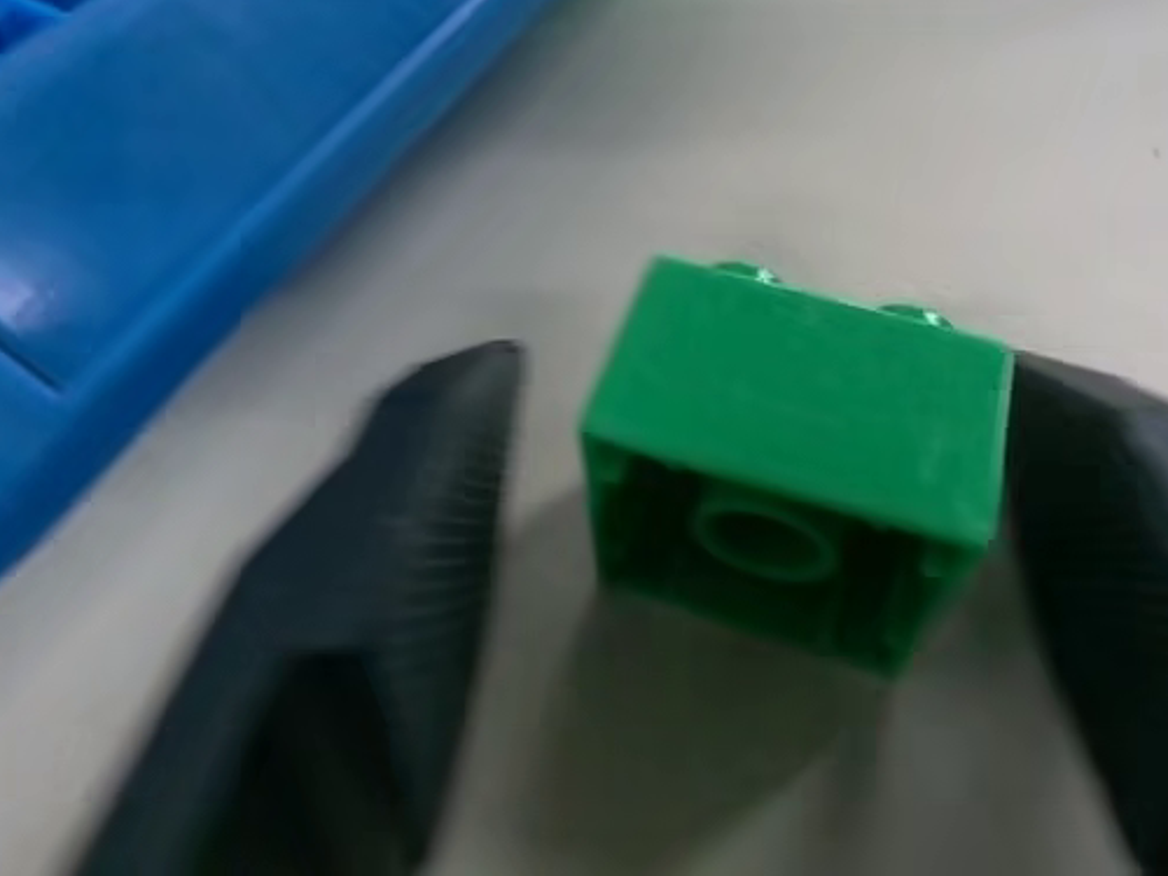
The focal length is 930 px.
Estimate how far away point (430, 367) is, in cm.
9.0
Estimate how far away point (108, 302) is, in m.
0.074
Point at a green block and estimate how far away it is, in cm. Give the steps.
Position in the image: (795, 449)
Edges: (594, 393), (995, 520)
Apparent size = sqrt((995 - 594)**2 + (520 - 393)**2) = 421 px
Actual size ~ 3.4 cm
Depth = focal length * actual size / apparent size = 930 * 3.4 / 421 = 7.5 cm
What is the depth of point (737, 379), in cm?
7.9
